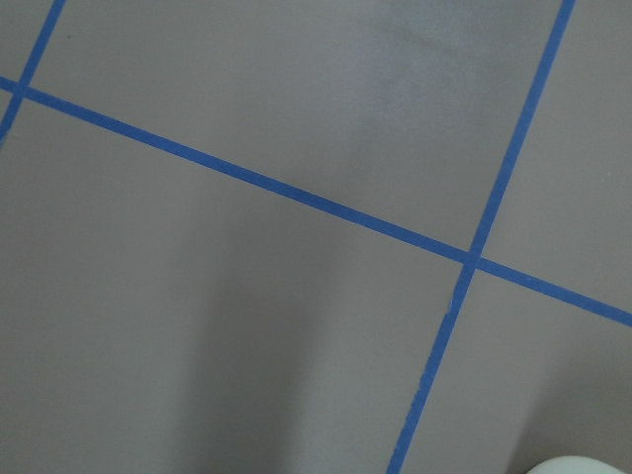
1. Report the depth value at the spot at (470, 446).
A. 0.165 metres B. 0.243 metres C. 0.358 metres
C. 0.358 metres
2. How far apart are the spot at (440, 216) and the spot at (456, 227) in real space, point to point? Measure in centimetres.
1.5 centimetres
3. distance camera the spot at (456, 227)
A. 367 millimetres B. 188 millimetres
A. 367 millimetres
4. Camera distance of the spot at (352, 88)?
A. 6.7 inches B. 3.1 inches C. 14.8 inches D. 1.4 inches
C. 14.8 inches
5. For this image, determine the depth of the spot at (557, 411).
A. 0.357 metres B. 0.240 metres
A. 0.357 metres
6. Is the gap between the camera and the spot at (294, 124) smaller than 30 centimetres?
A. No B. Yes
A. No
